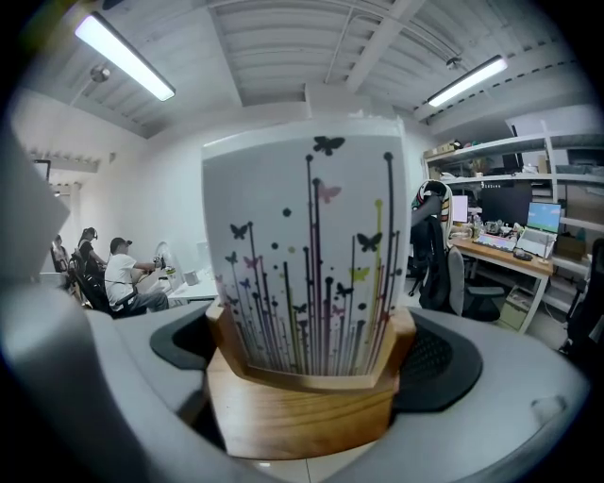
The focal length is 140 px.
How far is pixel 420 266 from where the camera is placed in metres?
1.455

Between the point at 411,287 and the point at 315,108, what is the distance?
269.5cm

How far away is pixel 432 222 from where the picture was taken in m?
0.766

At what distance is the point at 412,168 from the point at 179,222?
3651mm

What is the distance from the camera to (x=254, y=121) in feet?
4.982

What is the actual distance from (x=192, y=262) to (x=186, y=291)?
4.283 ft

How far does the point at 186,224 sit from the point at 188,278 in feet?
4.102

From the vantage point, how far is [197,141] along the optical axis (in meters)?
1.449

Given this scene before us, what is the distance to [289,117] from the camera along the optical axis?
5.151 ft

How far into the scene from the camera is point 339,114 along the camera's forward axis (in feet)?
4.887

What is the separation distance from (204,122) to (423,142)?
362.1 centimetres

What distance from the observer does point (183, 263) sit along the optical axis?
170.6 centimetres

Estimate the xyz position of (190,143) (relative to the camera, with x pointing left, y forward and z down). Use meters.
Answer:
(1.551, 1.438, -1.306)

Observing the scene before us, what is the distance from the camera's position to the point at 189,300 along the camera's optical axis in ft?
2.183

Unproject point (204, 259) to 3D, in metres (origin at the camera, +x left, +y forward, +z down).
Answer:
(0.774, 0.984, 0.167)

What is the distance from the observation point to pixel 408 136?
180.1 centimetres

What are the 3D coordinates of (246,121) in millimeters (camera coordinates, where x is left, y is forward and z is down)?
(746, 1504, -1561)
